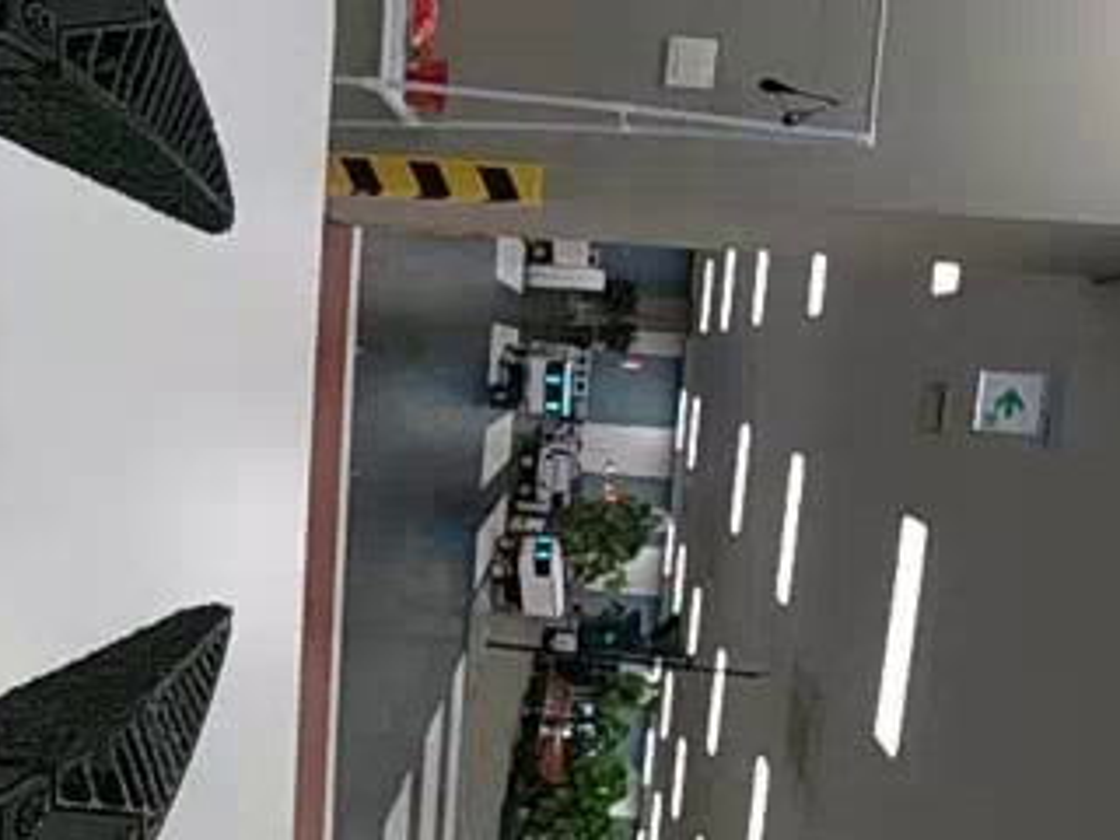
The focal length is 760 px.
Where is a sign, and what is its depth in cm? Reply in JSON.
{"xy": [1009, 393], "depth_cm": 280.2}
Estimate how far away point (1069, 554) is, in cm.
264.1
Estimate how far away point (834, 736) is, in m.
4.851
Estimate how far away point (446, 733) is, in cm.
578.8
